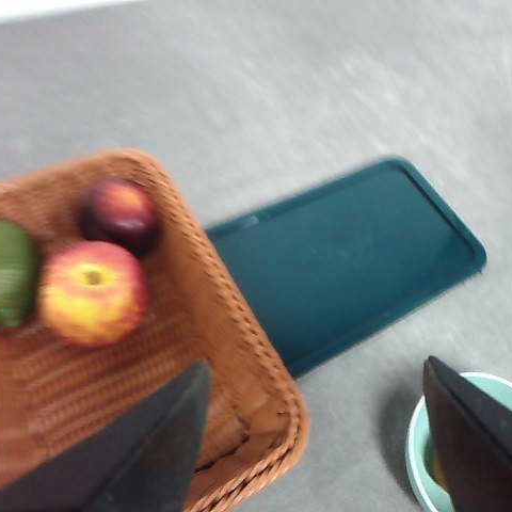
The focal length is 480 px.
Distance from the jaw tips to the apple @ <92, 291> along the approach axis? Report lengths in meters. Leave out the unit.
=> 0.196
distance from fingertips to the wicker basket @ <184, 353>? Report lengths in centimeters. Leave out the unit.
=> 28.9
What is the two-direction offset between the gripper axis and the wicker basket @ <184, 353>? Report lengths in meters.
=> left by 0.108 / down by 0.137
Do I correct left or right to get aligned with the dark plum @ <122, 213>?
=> left
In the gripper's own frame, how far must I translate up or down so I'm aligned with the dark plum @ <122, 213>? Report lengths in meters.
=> down by 0.029
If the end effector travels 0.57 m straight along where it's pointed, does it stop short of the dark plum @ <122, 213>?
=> no
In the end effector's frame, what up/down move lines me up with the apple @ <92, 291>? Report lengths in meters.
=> down by 0.067
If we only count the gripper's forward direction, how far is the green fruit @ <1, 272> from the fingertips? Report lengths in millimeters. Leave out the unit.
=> 212
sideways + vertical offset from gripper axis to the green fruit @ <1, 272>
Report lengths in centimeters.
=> left by 22.4 / down by 6.0
